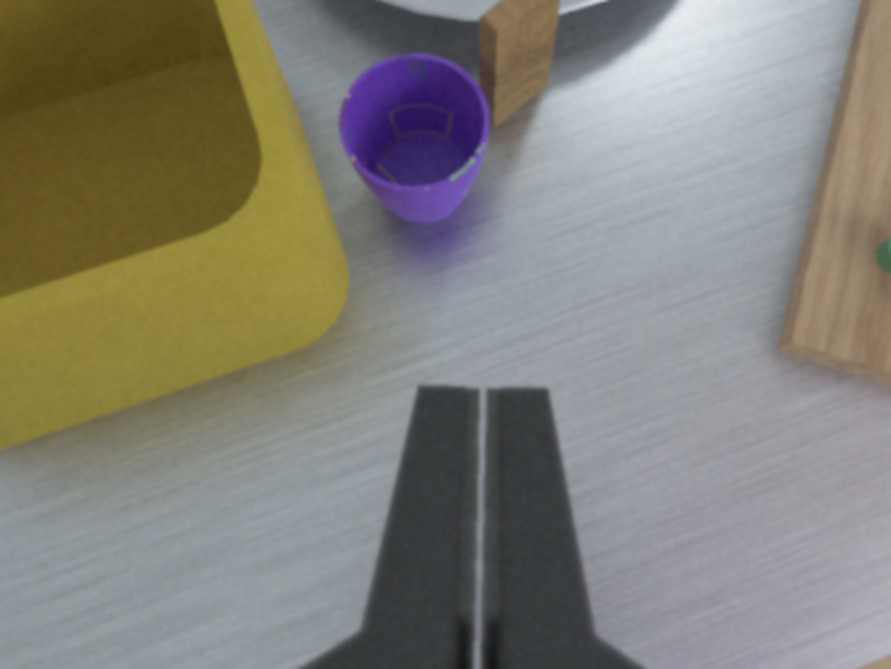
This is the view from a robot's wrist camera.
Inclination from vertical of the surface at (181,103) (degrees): 90
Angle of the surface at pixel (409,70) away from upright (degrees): 5
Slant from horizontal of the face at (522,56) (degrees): 90
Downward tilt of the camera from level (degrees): 77
